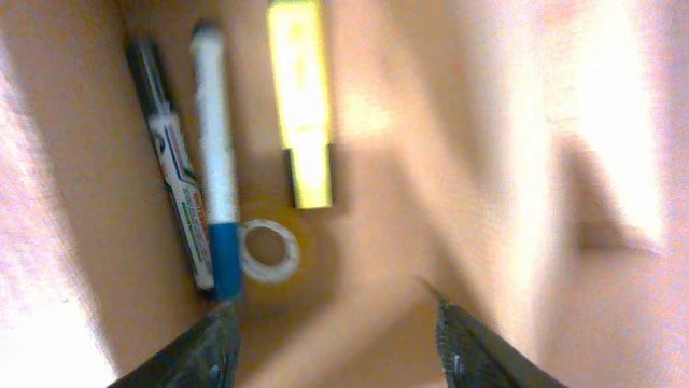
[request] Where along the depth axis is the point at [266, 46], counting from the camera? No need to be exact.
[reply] 21 centimeters
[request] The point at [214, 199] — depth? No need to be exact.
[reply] 19 centimeters
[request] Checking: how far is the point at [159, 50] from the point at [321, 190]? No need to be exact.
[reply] 12 centimeters
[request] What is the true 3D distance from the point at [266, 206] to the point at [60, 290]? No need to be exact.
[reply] 13 centimeters
